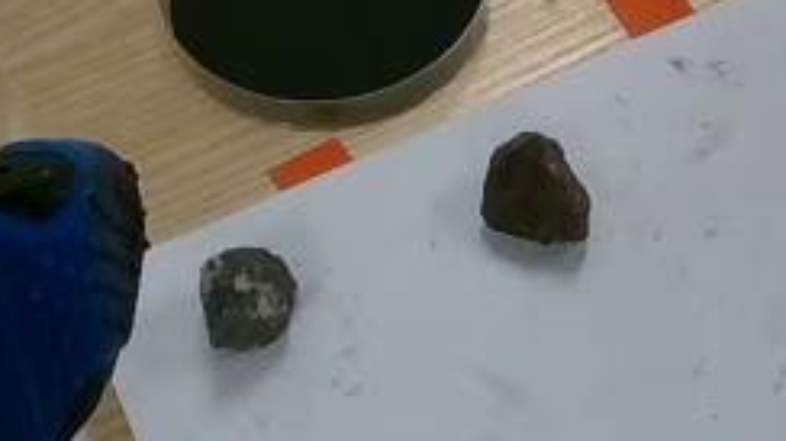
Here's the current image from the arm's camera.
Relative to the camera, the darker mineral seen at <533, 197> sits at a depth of 30 centimetres.
